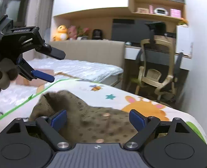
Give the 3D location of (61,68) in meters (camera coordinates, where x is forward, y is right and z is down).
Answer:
(1.051, -0.392, -0.151)

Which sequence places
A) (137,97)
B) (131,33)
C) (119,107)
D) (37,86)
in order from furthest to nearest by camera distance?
(131,33) → (37,86) → (137,97) → (119,107)

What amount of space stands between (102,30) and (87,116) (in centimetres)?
191.3

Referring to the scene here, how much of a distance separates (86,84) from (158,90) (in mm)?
767

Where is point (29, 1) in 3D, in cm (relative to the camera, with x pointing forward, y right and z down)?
(174.4, -164.3, -188.1)

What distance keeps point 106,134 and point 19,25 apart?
283.0cm

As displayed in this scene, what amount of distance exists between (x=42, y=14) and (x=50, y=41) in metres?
0.995

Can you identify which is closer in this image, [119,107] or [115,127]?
[115,127]

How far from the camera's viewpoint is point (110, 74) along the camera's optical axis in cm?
101.3

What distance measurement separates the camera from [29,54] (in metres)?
2.189

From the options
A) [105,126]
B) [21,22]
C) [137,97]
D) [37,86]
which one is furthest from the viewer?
[21,22]

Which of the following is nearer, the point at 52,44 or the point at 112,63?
the point at 112,63

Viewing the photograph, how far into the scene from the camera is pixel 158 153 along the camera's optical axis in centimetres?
4.5

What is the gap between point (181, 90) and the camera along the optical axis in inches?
52.63

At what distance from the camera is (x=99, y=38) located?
1882 millimetres

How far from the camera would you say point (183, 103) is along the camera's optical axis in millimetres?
1177

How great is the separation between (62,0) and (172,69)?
2013 millimetres

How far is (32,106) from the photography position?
33.1 cm

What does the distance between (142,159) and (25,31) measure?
0.195 metres

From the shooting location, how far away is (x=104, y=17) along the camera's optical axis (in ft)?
5.913

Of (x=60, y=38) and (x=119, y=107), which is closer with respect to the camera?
(x=119, y=107)

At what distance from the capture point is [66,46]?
5.522 feet

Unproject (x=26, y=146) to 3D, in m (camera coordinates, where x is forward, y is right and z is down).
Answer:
(0.045, -0.039, 0.033)
